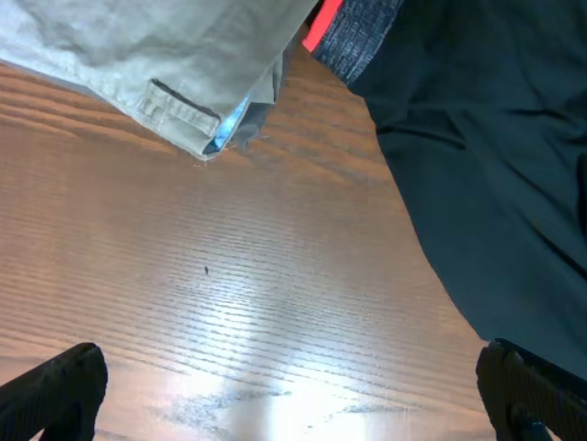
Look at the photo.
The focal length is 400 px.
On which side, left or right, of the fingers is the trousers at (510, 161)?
right
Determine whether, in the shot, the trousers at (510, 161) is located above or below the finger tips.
above
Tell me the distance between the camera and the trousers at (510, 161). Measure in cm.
29.8 cm
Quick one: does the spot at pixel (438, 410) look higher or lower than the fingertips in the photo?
lower
